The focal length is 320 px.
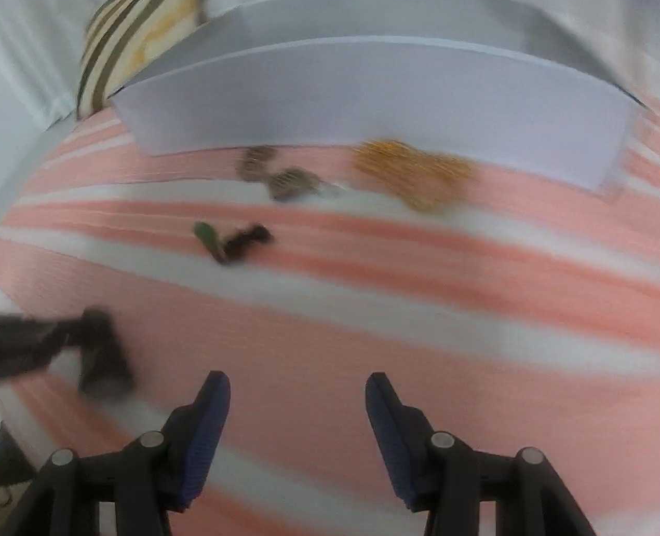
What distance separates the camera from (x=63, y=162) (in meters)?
0.426

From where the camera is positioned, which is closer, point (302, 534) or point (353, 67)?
point (302, 534)

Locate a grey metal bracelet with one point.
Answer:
(280,178)

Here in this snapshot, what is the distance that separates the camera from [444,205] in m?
0.203

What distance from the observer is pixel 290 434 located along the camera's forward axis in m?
0.142

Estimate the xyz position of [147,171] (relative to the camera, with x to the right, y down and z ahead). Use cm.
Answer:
(-19.9, -11.2, 30.2)

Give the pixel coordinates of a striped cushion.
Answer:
(141,32)

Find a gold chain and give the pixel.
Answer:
(415, 175)

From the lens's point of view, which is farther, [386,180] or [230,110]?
[230,110]

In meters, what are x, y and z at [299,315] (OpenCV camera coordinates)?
(-0.017, 0.027, 0.178)

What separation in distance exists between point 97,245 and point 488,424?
0.346m

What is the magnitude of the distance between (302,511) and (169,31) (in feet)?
2.387

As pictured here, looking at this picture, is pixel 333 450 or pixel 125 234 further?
pixel 125 234

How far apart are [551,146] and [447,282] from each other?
14.0cm

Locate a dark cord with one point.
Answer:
(231, 242)

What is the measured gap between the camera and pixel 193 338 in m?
0.180

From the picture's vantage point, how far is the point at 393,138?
23.3cm

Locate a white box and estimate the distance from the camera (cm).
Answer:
(374, 89), 19.9 cm

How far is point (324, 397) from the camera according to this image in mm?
150

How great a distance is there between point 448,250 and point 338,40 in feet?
0.503

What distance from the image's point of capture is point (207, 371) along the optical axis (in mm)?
167

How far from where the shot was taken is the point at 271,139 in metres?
0.266
